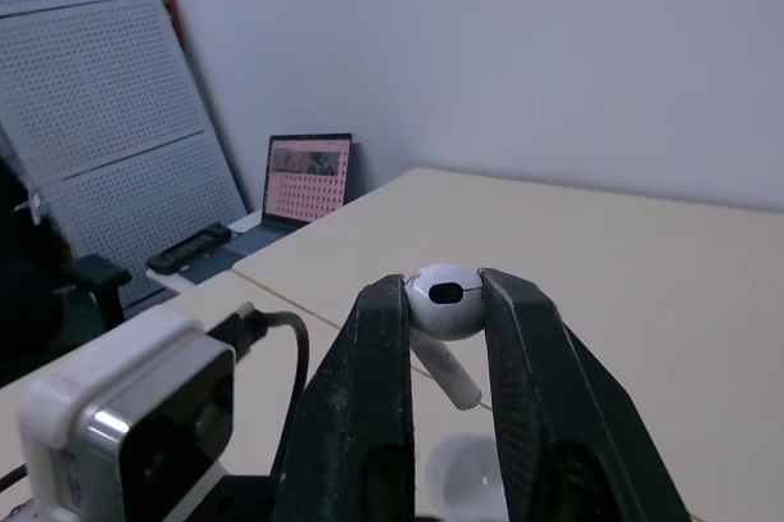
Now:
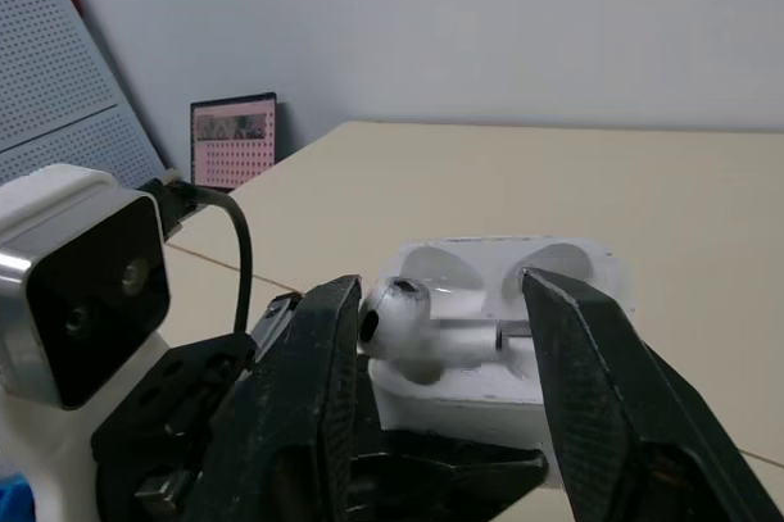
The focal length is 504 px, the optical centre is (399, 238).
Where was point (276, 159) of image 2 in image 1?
[345, 199]
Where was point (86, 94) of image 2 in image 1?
[177, 119]
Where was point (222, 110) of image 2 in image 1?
[299, 145]
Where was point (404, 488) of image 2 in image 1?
moved
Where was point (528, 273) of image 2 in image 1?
on the gripper
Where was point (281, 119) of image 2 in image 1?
[355, 159]
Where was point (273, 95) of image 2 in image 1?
[349, 136]
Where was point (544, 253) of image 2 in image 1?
moved
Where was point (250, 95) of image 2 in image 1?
[327, 134]
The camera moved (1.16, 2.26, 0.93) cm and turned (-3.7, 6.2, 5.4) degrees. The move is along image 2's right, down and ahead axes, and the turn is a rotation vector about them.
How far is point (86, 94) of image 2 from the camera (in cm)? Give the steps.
Match in image 1: (177, 119)
Lens distortion: small
With the camera's turn undone = (177, 119) rotated by (3.7, -6.2, -5.4) degrees = (91, 102)
Disparity in y = 102 - 94 = 8 px, too small to triangulate
Depth ≈ 127.1 cm
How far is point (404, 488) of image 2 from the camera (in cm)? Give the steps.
Match in image 1: it moved, so can't triangulate
Depth ≈ 10.2 cm
